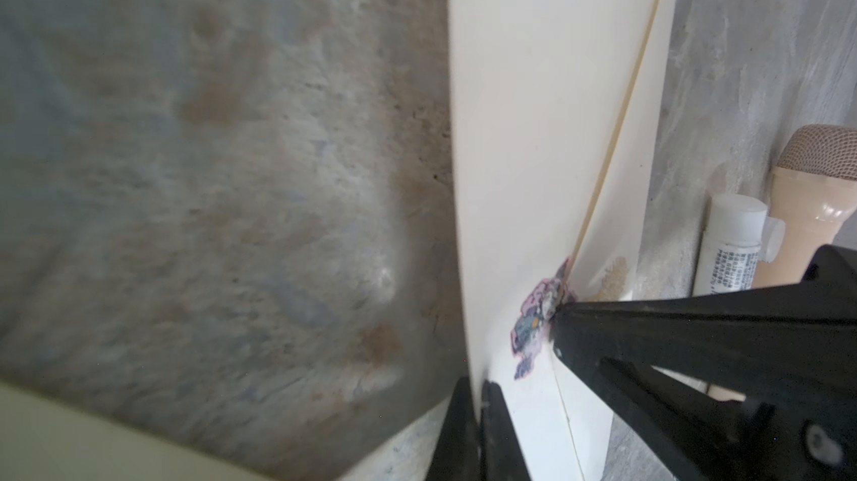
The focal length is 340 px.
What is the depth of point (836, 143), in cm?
21.0
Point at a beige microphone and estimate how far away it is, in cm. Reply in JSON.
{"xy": [825, 168], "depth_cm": 21.2}
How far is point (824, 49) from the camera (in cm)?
25.5
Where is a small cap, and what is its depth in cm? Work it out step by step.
Position in the image: (738, 212)
Edge pixels: (732, 244), (741, 195)
Apparent span = sqrt((741 - 732)**2 + (244 - 195)**2) = 50 px
Physical span ~ 2.5 cm
Distance from the camera = focal length * physical span / apparent span = 340 * 2.5 / 50 = 17.0 cm
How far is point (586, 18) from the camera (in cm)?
9.6
